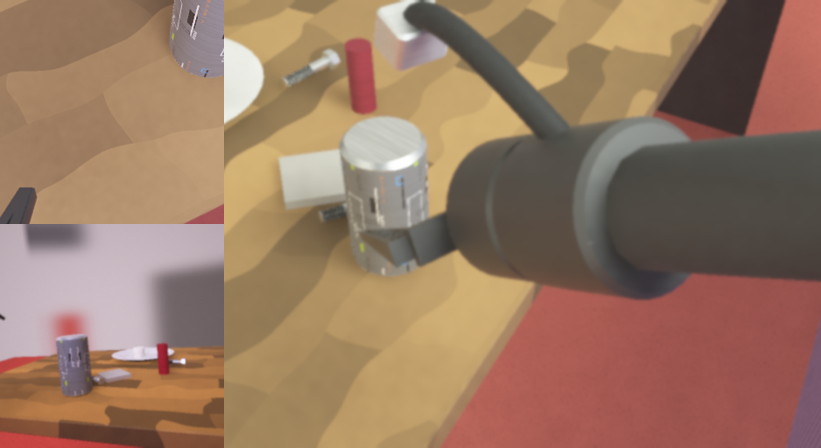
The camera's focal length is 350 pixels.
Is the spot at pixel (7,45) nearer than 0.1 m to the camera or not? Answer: No.
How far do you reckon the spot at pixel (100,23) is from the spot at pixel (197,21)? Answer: approx 0.119 m
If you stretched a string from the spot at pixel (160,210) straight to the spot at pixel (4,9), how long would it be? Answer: About 0.219 m.
